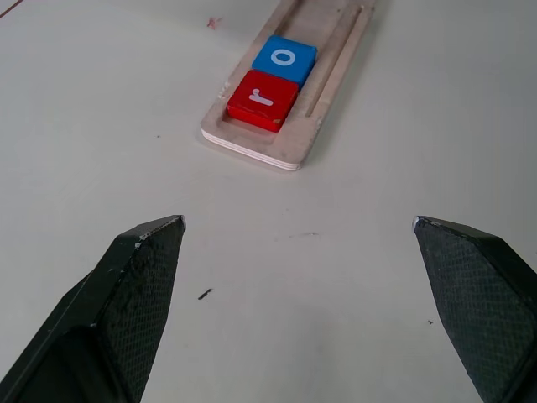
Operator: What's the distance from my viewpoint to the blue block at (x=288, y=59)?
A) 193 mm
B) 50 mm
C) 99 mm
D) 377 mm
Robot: A
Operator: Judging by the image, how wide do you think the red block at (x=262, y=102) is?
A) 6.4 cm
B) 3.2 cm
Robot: B
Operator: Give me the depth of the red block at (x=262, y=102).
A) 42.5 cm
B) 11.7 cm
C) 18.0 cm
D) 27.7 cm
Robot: C
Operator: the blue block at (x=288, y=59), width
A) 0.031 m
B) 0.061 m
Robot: A
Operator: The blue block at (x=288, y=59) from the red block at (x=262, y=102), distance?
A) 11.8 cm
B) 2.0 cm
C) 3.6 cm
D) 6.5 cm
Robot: C
